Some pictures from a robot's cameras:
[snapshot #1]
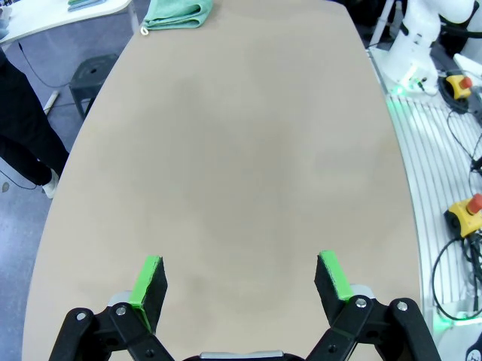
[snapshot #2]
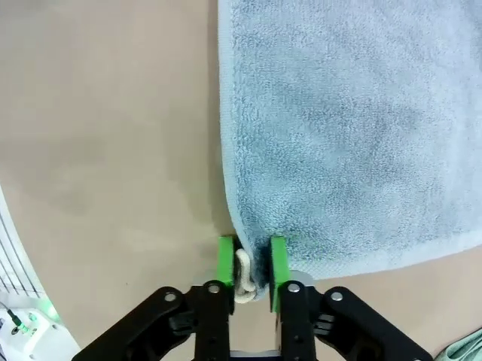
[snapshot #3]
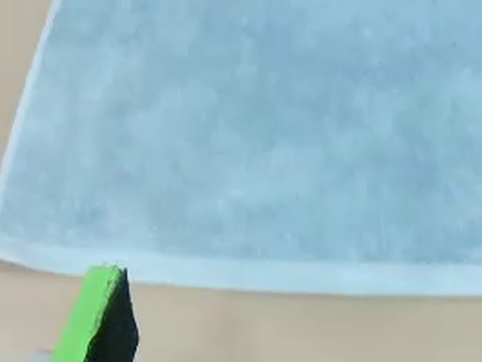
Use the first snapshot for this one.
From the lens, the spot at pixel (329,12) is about 666mm away.
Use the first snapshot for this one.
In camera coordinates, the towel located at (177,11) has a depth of 606mm.
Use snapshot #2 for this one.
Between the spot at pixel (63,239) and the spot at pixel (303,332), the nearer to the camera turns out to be the spot at pixel (303,332).
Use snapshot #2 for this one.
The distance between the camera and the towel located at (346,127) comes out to 132mm.
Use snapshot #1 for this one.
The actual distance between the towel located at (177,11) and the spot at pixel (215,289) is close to 665mm.
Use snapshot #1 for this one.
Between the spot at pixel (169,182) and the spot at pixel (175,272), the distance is 137mm.
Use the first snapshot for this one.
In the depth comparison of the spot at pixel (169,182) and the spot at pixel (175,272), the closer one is the spot at pixel (175,272).
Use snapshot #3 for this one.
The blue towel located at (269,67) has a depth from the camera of 431mm.
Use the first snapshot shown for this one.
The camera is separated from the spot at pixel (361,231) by 369mm.
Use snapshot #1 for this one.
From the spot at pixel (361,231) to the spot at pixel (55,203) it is 489mm.
